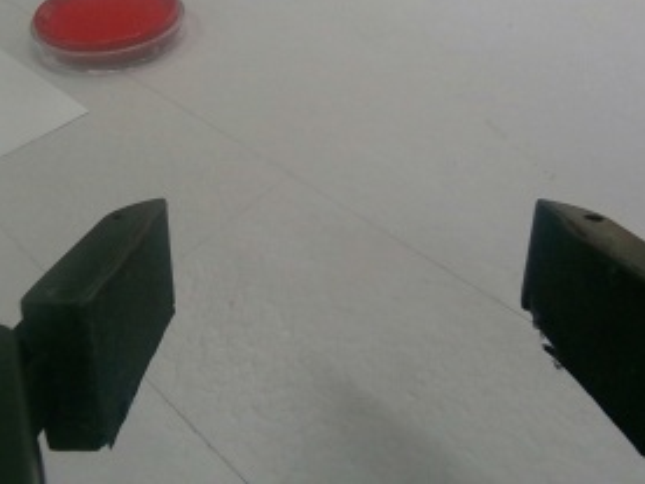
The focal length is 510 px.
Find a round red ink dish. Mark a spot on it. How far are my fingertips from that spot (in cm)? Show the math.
Where the fingertips would meet: pixel (343, 232), depth ~ 11.2 cm
Round red ink dish: pixel (106, 24), depth ~ 26.5 cm
Forward = object depth - fingertip depth = 26.5 - 11.2 = 15.3 cm
Right of the fingertips ~ -11.2 cm
Down from the fingertips ~ -10.0 cm
Distance = sqrt(forward**2 + right**2 + down**2) = sqrt(15.3**2 + (-11.2)**2 + (-10.0)**2) = 21.4 cm
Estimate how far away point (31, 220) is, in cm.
18.8
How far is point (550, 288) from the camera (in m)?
0.090
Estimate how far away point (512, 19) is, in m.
0.300
